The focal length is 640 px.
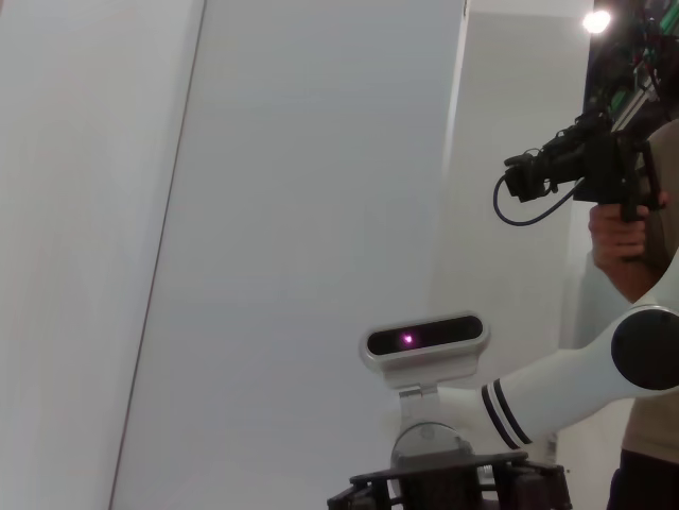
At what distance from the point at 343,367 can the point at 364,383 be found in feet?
0.116

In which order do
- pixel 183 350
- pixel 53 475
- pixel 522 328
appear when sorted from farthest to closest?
pixel 522 328 > pixel 183 350 > pixel 53 475

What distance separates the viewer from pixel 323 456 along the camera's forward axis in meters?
0.855

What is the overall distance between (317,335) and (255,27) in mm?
466

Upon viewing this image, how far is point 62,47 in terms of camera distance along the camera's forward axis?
67.9 centimetres

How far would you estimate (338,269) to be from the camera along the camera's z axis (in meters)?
0.893

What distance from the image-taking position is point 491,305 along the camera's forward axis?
173.4 centimetres

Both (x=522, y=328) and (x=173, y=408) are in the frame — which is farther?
(x=522, y=328)

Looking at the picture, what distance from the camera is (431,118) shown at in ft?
2.988

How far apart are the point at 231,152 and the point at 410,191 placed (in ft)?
0.867

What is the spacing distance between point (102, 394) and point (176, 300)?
16.1cm

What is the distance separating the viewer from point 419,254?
0.882 meters

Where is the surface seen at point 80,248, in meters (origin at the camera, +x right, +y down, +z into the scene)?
(-0.288, -0.011, 0.743)

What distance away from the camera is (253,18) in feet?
3.178

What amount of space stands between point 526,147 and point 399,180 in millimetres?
1016

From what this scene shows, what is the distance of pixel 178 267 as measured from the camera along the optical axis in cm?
91.9

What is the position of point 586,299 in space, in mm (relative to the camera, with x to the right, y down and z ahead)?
(1189, 193, 3053)

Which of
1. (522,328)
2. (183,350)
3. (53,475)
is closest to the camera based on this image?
(53,475)

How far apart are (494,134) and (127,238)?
124.8cm

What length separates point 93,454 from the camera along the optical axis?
2.677 ft

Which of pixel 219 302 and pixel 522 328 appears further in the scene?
pixel 522 328

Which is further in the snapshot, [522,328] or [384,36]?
[522,328]

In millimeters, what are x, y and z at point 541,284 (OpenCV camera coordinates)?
(559, 70, 1735)
